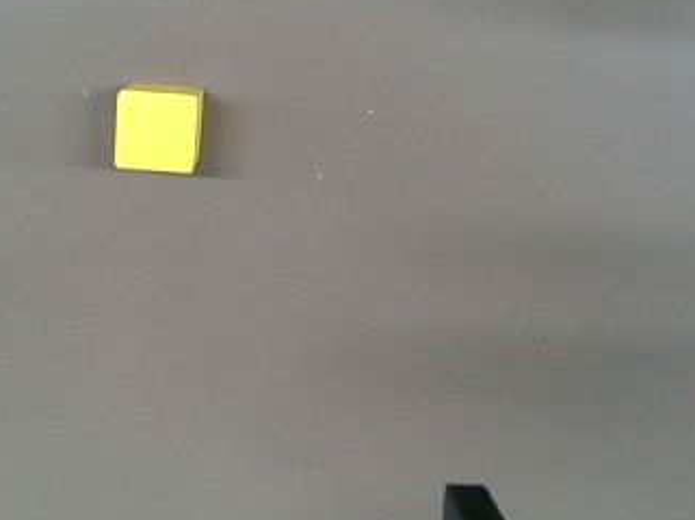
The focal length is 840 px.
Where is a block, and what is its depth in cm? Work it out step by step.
Position in the image: (156, 115)
Opposite edges: (155, 172), (161, 85)
Apparent span = sqrt((161 - 155)^2 + (172 - 85)^2) = 87 px
Real span: about 5.3 cm
Depth = focal length * real span / apparent span = 840 * 5.3 / 87 = 51.2 cm
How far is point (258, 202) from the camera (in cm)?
58.1
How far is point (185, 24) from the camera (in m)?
0.554
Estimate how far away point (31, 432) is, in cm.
62.4
